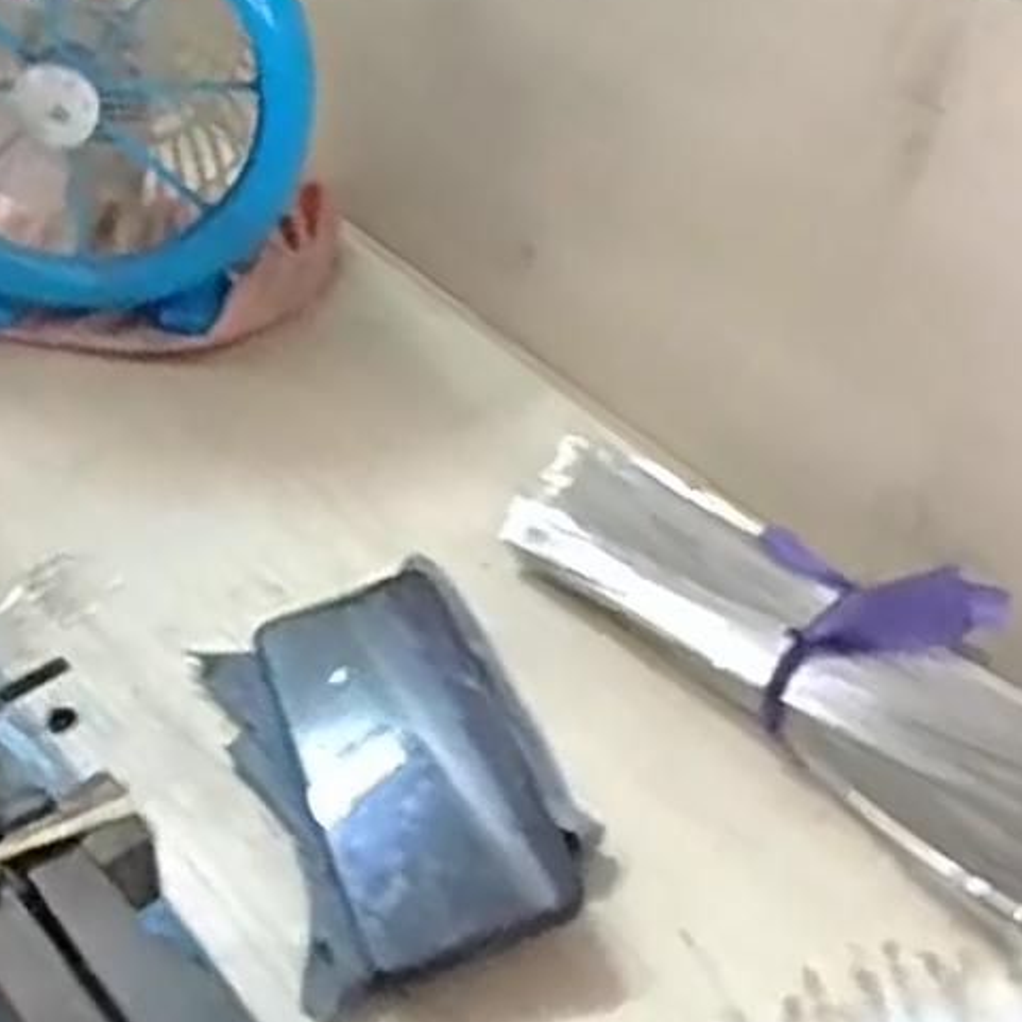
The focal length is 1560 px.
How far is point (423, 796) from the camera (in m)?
0.566
